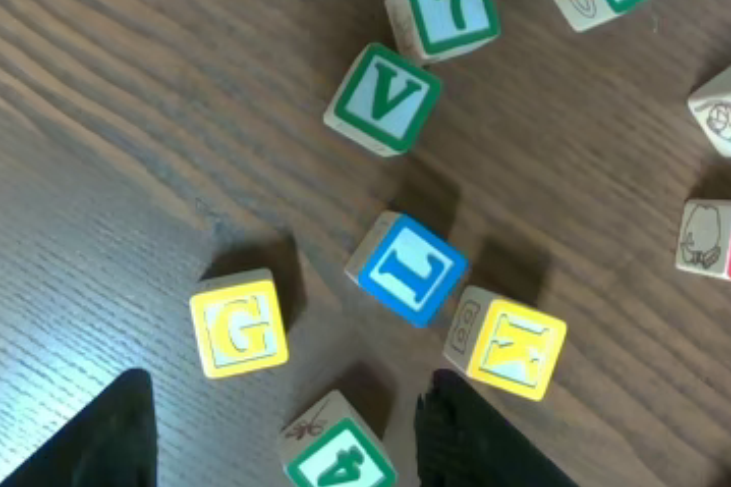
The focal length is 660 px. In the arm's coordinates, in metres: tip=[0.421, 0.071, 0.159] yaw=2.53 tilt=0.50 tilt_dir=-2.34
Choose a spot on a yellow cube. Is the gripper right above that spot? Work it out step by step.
Yellow cube: at (233, 302)
Going straight down, the gripper lands at: (246, 284)
Gap right in the picture ≈ -0.004 m
Gap up in the picture ≈ -0.006 m
Picture right, in the arm's axes = (cos(yaw), sin(yaw)) = (cos(2.53), sin(2.53)) = (-0.819, 0.574)
Picture up, in the arm's axes = (-sin(yaw), cos(yaw)) = (-0.574, -0.819)
Move = gap right × picture right + gap up × picture up = -0.004 × (-0.819, 0.574) + (-0.006) × (-0.574, -0.819) = (0.007, 0.003) m
Goal = tip + move = (0.421, 0.071) + (0.007, 0.003) = (0.428, 0.074) m
Distance to move = √(0.007² + 0.003²) = 0.008 m
Lined up (within 0.02 m)? 0.008 < 0.02, so yes
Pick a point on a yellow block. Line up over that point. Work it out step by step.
Yellow block: at (524, 335)
Going straight down, the gripper lands at: (246, 284)
Gap right in the picture ≈ 0.100 m
Gap up in the picture ≈ -0.019 m
Picture right, in the arm's axes = (cos(yaw), sin(yaw)) = (cos(2.53), sin(2.53)) = (-0.819, 0.574)
Picture up, in the arm's axes = (-sin(yaw), cos(yaw)) = (-0.574, -0.819)
Move = gap right × picture right + gap up × picture up = 0.100 × (-0.819, 0.574) + (-0.019) × (-0.574, -0.819) = (-0.071, 0.073) m
Goal = tip + move = (0.421, 0.071) + (-0.071, 0.073) = (0.350, 0.144) m
Distance to move = √((-0.071)² + 0.073²) = 0.102 m
Lined up to begin with (within 0.02 m)? 0.102 ≥ 0.02, so no
